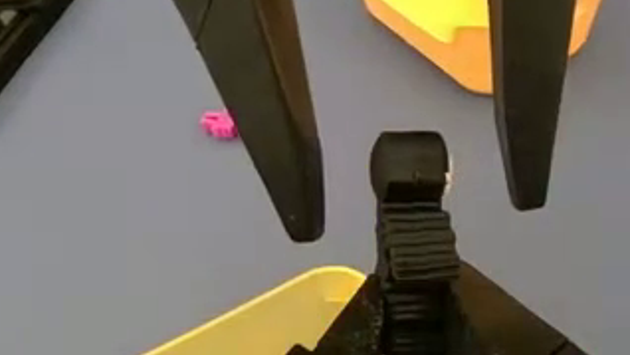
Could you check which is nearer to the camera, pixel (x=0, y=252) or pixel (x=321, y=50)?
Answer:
Pixel (x=0, y=252)
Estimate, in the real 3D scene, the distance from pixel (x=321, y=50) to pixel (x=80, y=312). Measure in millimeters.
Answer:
Approximately 220 millimetres
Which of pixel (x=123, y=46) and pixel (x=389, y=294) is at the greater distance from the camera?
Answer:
Pixel (x=123, y=46)
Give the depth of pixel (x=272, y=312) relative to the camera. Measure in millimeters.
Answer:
Approximately 240 millimetres
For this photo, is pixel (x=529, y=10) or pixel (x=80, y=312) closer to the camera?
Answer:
Pixel (x=529, y=10)
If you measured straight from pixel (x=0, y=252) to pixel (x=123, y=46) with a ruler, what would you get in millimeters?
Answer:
Approximately 180 millimetres
